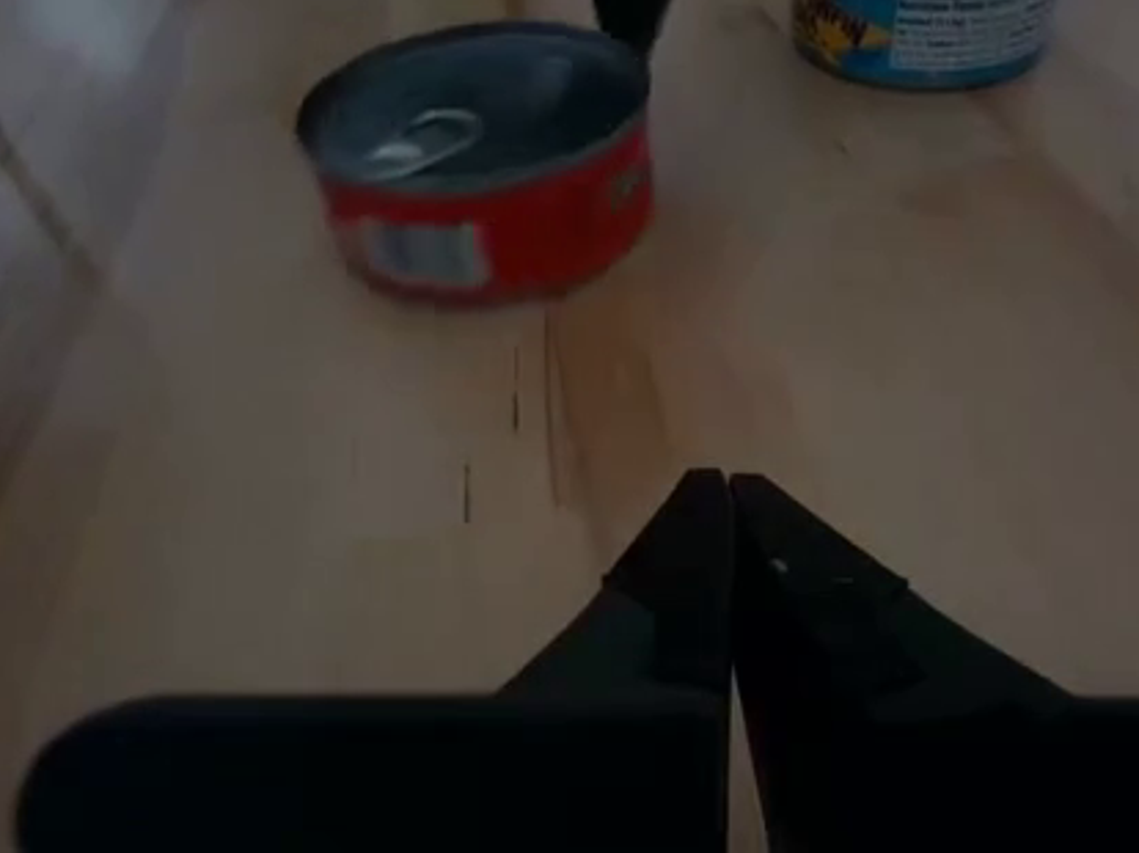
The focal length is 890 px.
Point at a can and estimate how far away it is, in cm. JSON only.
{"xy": [474, 133], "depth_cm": 20.3}
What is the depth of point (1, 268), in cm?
23.2
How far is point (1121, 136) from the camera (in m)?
0.247
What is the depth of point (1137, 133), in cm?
24.8
